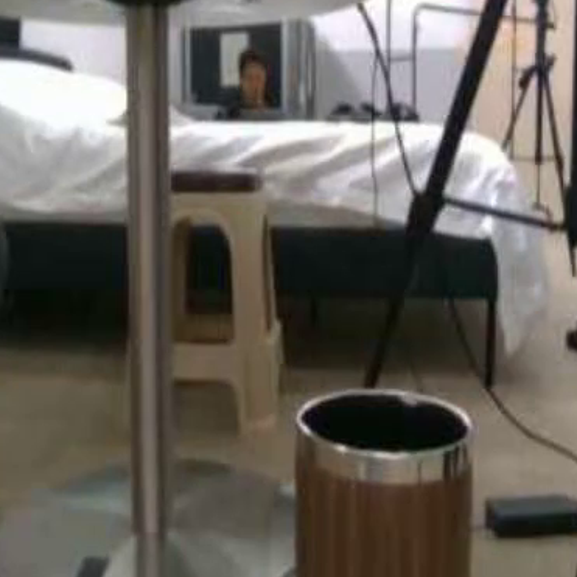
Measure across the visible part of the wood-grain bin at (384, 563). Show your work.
Actual size ≈ 19.8 cm
Opposite edges: (296, 563), (470, 563)
Size in pixels = 470 − 296 = 174 px
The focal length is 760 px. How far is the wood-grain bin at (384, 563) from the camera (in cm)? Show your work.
Distance from the camera = focal length × actual size ÷ size in pixels = 760 × 19.8 ÷ 174 = 86.5 cm
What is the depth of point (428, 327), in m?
2.401
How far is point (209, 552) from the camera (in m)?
1.229
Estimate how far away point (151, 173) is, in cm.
122.6
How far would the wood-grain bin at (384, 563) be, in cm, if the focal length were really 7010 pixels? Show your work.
Distance from the camera = focal length × actual size ÷ size in pixels = 7010 × 19.8 ÷ 174 = 797.7 cm
